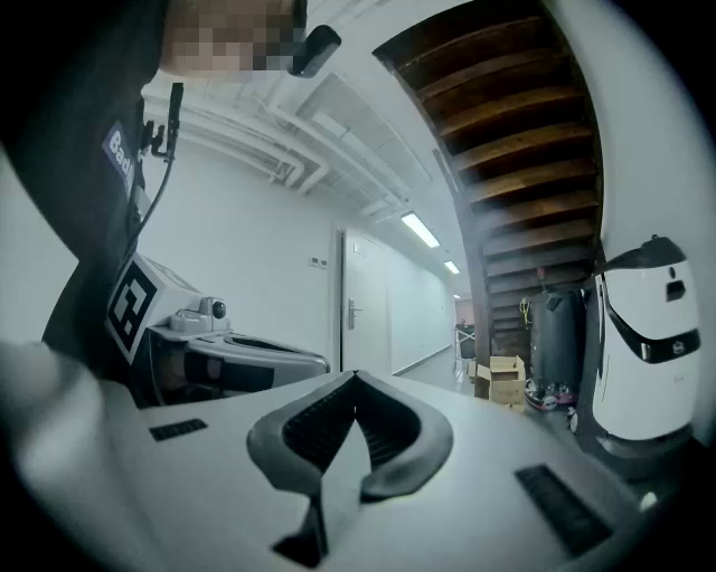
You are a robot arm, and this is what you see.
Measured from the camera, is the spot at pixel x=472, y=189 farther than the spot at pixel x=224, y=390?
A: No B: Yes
B: Yes
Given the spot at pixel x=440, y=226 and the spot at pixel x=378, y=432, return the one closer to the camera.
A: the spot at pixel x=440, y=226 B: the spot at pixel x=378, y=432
B: the spot at pixel x=378, y=432
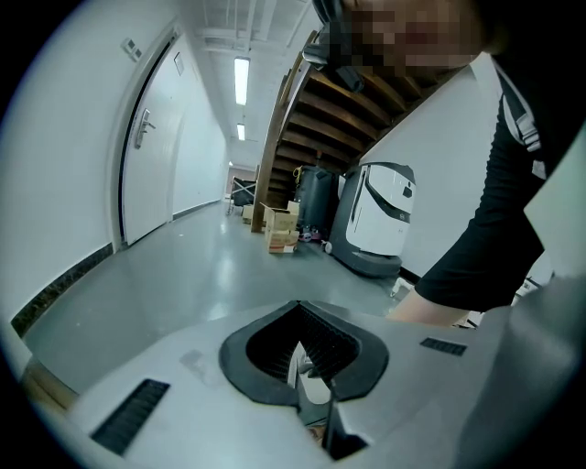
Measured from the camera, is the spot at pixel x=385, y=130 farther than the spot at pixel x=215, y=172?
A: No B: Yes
A: No
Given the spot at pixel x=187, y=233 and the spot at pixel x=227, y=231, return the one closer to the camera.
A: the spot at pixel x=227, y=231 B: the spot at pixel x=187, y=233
B: the spot at pixel x=187, y=233
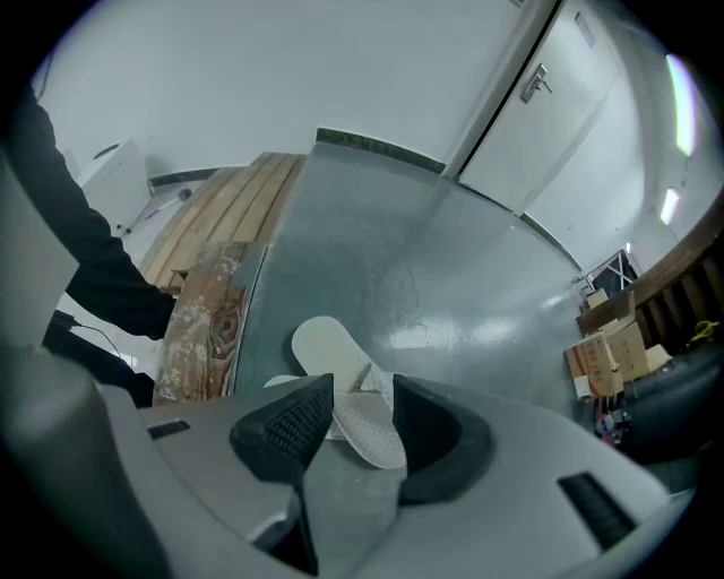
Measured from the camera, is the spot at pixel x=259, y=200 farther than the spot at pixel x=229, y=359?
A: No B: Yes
B: Yes
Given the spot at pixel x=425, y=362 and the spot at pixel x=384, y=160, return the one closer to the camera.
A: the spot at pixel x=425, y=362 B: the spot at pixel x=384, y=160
A: the spot at pixel x=425, y=362
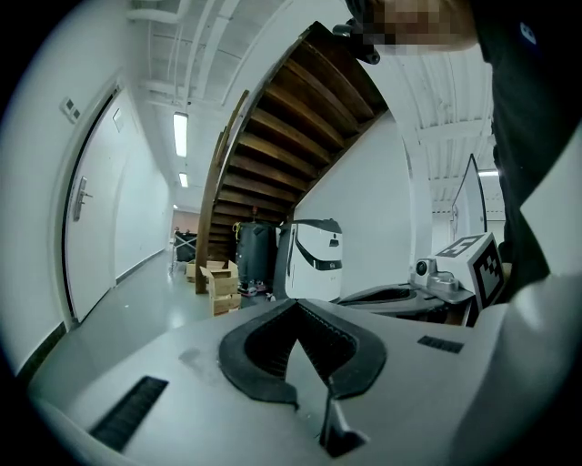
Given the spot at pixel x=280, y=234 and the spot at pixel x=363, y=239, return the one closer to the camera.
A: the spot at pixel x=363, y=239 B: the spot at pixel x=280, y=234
A: the spot at pixel x=363, y=239
